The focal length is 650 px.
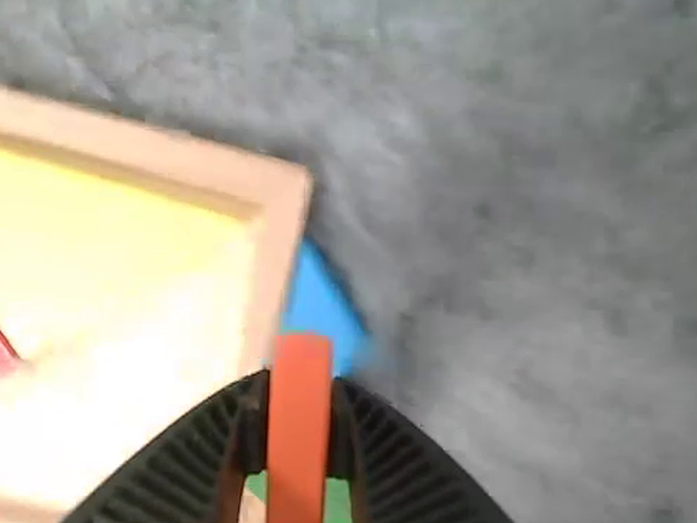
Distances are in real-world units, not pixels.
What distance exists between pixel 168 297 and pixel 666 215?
13.2 centimetres

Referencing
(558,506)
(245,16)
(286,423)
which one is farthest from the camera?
(558,506)

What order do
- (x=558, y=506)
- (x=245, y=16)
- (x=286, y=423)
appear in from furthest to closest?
(x=558, y=506) → (x=245, y=16) → (x=286, y=423)

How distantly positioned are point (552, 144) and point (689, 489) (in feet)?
0.354

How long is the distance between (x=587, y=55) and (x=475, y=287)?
0.063 metres

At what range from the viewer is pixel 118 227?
0.551 feet

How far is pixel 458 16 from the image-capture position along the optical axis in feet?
0.524

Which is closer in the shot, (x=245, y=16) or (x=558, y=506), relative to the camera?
(x=245, y=16)

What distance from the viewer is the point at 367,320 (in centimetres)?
17.8

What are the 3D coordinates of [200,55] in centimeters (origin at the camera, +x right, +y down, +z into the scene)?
(-3.6, -5.0, 16.0)

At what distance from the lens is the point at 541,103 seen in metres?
0.165

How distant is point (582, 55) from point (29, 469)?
187 mm

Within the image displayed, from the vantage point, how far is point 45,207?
16.4 centimetres

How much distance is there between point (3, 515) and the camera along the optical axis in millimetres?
185

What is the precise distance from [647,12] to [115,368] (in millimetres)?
164

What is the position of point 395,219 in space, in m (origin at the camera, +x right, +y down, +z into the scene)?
(0.012, -0.011, 0.172)

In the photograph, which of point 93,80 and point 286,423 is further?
point 93,80

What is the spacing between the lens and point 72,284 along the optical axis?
171 millimetres

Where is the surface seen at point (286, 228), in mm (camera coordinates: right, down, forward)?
(-16, -8, 165)

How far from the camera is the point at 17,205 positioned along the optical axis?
163 millimetres

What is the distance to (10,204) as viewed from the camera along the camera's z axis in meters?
0.163

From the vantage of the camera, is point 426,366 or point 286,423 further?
point 426,366

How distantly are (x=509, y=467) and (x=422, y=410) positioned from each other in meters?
0.031
